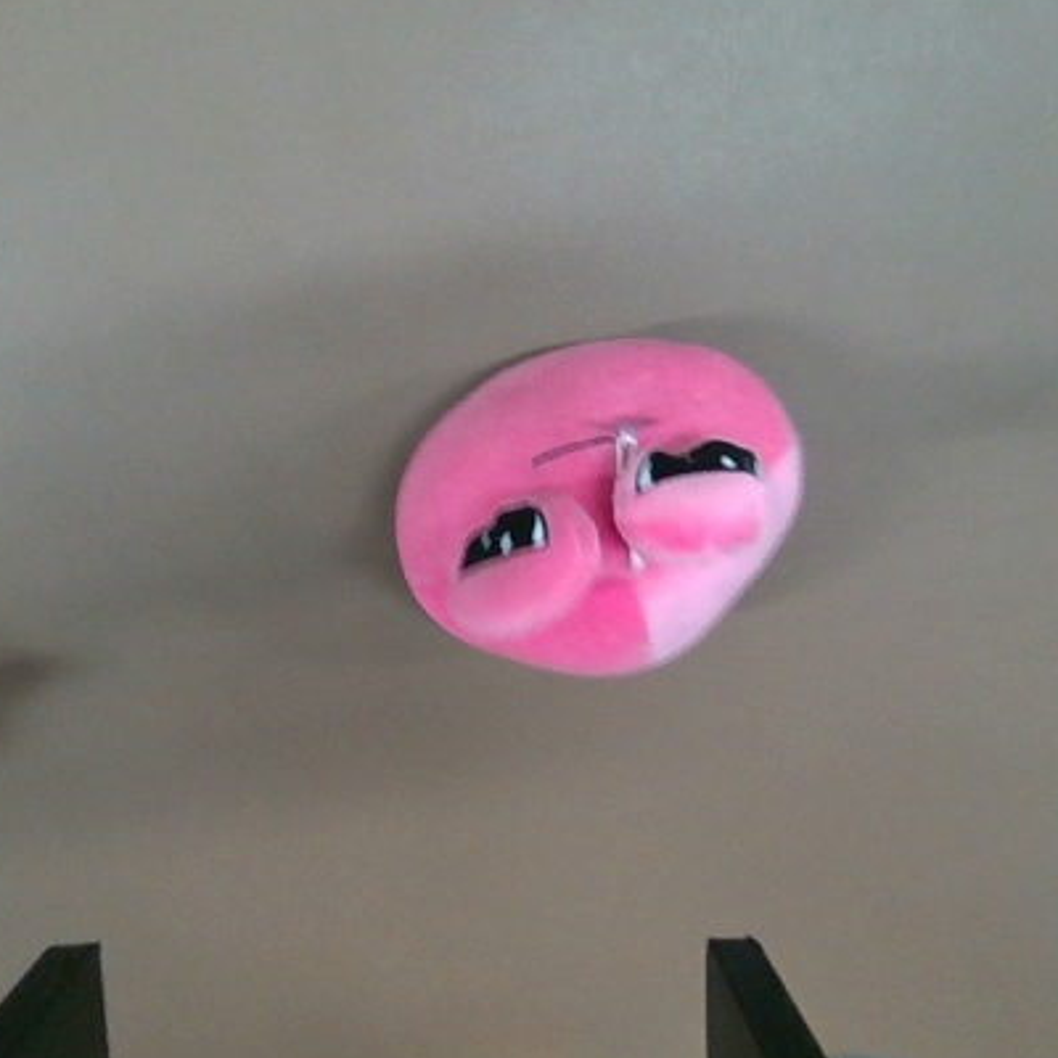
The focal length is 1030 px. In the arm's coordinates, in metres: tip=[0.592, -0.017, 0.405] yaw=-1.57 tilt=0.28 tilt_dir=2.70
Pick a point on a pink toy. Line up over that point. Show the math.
Pink toy: at (593, 506)
Spot straight below the gripper: (516, 512)
Error right in the picture ≈ 0.029 m
Error up in the picture ≈ 0.000 m
Picture right, in the arm's axes = (cos(yaw), sin(yaw)) = (cos(-1.57), sin(-1.57)) = (0.001, -1.000)
Picture up, in the arm's axes = (-sin(yaw), cos(yaw)) = (1.000, 0.001)
Move = error right × picture right + error up × picture up = 0.029 × (0.001, -1.000) + 0.000 × (1.000, 0.001) = (0.000, -0.029) m
Target = tip + move = (0.592, -0.017) + (0.000, -0.029) = (0.592, -0.046) m
Distance to move = √(0.000² + (-0.029)²) = 0.029 m
Lined up before moving (within 0.02 m)? 0.029 ≥ 0.02, so no
